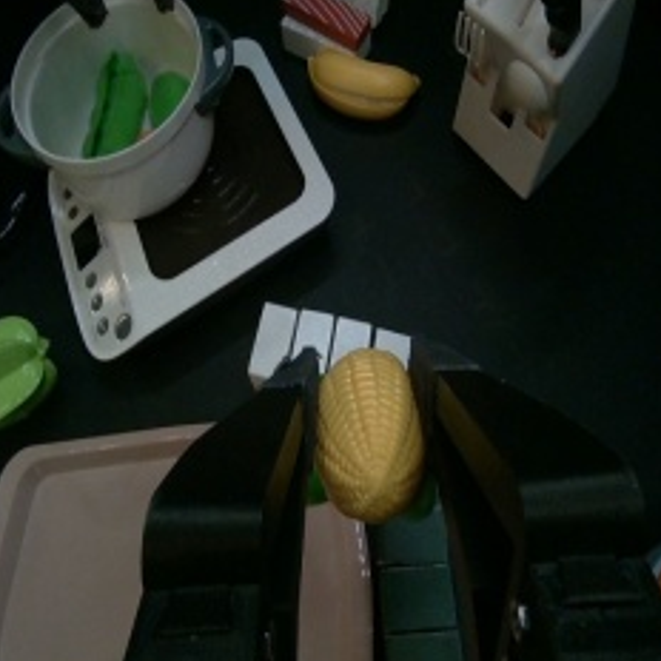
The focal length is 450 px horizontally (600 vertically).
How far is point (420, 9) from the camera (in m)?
0.402
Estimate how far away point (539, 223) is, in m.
0.317
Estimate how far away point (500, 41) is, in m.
0.251
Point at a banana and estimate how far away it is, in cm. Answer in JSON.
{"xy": [354, 86], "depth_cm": 33.8}
